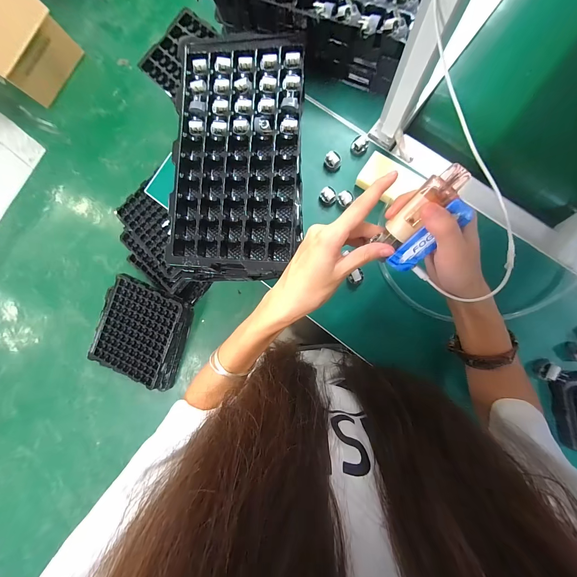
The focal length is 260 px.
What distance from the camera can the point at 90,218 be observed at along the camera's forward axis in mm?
1276

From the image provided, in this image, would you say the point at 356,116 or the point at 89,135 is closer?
the point at 356,116

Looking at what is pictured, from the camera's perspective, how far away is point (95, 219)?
1281 millimetres

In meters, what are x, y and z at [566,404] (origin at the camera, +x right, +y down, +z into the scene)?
(0.400, 0.166, 0.369)

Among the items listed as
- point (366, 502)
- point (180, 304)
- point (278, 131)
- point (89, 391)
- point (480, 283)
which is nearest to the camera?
point (366, 502)

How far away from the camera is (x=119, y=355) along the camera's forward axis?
1.159m

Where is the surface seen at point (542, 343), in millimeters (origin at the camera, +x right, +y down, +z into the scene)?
(391, 84, 394)

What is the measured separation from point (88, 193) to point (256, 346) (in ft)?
5.026

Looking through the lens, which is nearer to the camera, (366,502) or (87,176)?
(366,502)

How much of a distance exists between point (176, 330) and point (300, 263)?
1005mm

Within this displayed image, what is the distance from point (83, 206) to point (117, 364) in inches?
32.28

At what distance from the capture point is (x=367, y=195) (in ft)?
0.751

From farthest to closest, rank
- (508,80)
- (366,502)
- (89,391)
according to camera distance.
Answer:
(89,391)
(508,80)
(366,502)

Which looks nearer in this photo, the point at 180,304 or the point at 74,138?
the point at 180,304

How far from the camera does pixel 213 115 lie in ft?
1.334

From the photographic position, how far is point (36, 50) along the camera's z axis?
119.1 cm

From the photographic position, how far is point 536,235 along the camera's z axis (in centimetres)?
42.4

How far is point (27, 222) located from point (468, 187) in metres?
1.909

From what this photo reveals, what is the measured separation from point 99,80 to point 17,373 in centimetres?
156.0

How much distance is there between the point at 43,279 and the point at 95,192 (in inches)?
20.41

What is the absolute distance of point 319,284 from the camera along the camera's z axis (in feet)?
0.808

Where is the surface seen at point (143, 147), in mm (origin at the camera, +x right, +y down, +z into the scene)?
(-757, -733, 1335)

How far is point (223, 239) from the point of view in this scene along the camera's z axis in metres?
0.396
